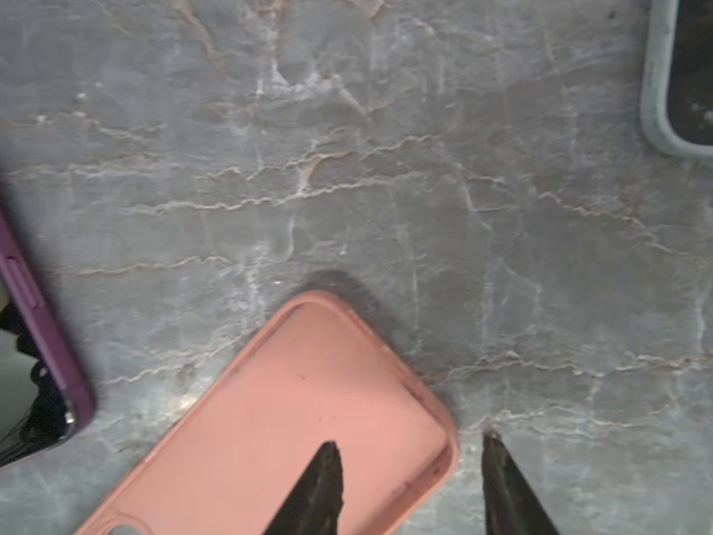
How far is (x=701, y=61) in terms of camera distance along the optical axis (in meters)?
0.091

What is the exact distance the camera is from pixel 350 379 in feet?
0.428

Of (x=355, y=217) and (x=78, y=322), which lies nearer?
(x=355, y=217)

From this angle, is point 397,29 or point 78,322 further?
point 78,322

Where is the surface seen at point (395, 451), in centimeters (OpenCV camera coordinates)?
(1.5, 5.9, 13.2)

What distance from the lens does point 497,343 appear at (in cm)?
12.1

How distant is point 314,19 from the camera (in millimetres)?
117

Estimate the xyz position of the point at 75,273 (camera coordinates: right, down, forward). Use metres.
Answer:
(-0.094, 0.001, 0.144)

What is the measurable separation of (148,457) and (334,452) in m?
0.088

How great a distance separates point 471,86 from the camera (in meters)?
0.112

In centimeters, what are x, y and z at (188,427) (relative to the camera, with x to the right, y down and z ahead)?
(-5.7, 5.2, 14.3)

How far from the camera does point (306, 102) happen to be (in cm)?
12.1

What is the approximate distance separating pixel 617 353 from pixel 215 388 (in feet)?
0.446

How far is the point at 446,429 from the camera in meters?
0.127

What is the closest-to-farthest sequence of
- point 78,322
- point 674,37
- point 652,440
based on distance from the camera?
point 674,37 → point 652,440 → point 78,322

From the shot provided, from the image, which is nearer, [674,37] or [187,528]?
[674,37]

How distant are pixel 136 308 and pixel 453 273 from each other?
0.109 meters

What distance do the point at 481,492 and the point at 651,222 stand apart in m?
0.102

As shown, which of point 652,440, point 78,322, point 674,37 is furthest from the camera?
point 78,322

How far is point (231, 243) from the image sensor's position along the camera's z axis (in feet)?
0.434

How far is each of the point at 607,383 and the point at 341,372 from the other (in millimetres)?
89

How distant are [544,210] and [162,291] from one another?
130mm

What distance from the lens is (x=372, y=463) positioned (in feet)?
0.439
